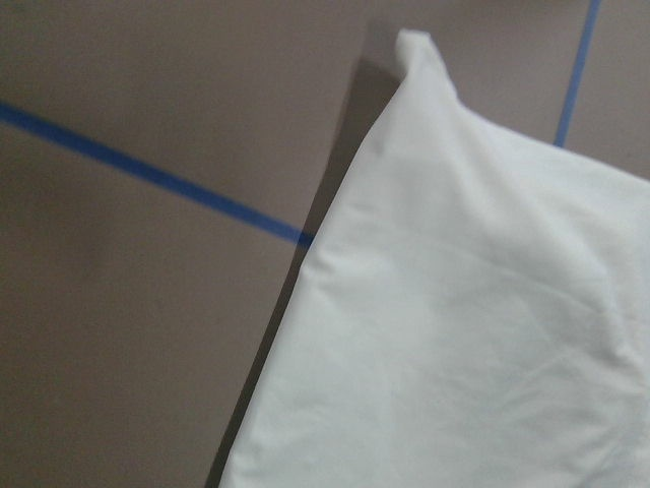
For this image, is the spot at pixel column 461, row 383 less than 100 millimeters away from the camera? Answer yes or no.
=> no
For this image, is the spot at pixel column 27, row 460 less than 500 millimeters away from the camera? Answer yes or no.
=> yes
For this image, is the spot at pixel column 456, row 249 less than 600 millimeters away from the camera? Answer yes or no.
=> yes
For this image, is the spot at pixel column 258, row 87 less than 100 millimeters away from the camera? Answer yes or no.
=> no
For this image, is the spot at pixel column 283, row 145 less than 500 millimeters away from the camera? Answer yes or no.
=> yes
